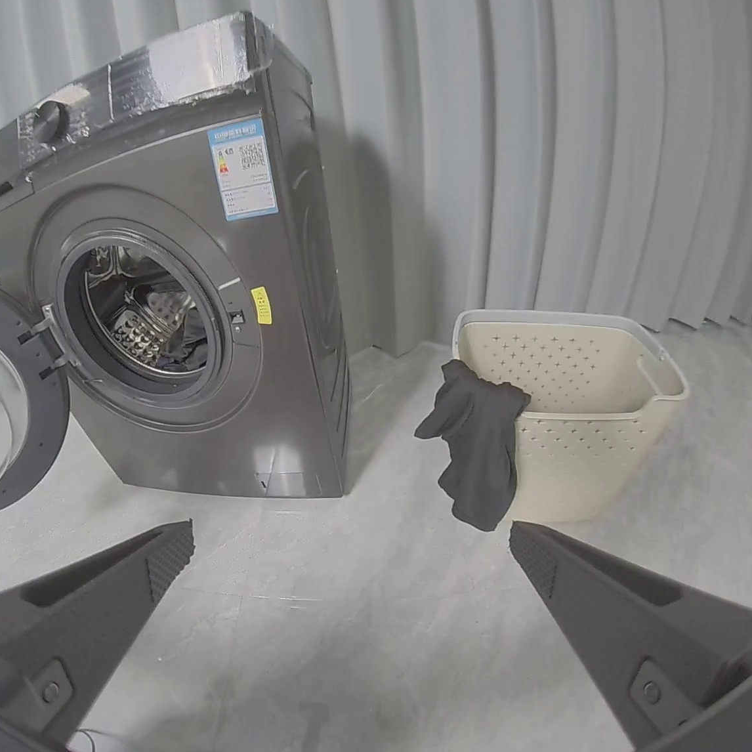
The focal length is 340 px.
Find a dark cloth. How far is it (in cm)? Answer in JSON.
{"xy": [476, 412], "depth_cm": 44.1}
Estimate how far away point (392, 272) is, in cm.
97.5
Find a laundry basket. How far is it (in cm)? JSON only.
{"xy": [603, 384], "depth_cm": 62.7}
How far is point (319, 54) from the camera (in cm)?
68.7
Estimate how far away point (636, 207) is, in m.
0.81
